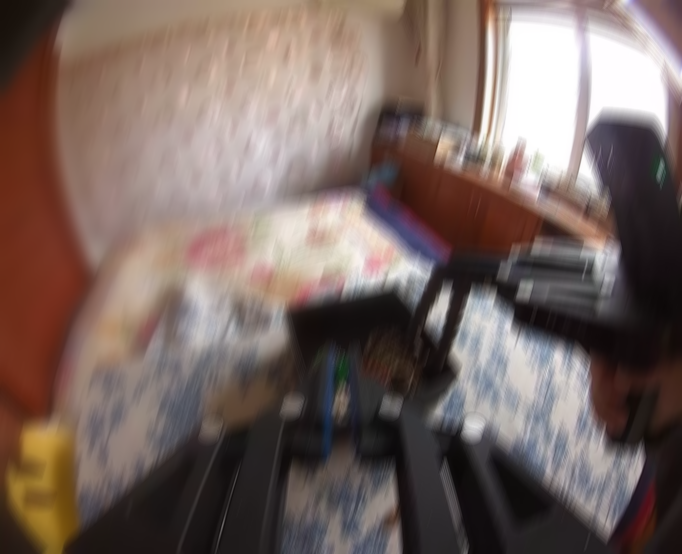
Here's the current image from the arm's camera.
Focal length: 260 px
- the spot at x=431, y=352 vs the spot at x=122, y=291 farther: the spot at x=122, y=291
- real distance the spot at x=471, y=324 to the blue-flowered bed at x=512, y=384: 4.0 inches
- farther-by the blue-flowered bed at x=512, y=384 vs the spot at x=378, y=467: 2.3 inches
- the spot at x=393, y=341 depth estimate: 11.1 inches
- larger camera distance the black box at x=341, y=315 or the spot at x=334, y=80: the spot at x=334, y=80
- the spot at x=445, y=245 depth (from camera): 63.6 inches
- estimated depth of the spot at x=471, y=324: 12.7 inches
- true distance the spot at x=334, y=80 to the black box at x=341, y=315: 78.9 inches
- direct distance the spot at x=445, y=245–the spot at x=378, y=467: 64.4 inches
